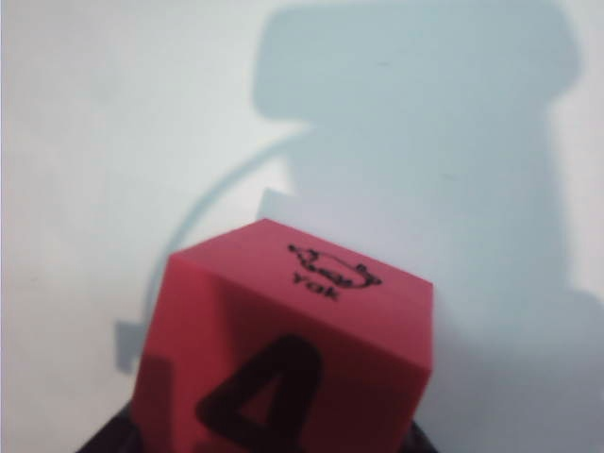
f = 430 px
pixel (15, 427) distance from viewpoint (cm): 17.3
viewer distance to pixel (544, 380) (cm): 11.5
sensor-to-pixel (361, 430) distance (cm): 7.1
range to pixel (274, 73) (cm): 12.2
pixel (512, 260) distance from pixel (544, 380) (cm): 3.4
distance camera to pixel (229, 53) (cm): 12.4
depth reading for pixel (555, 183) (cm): 10.7
